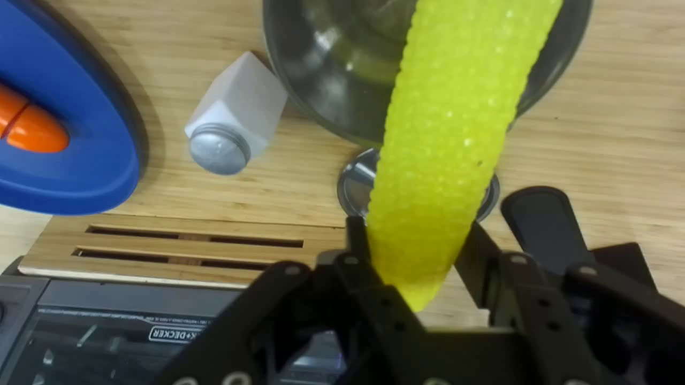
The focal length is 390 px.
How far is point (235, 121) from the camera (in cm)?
20.0
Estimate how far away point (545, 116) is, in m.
0.245
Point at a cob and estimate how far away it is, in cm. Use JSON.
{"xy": [455, 117], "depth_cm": 12.3}
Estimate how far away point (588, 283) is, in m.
0.113
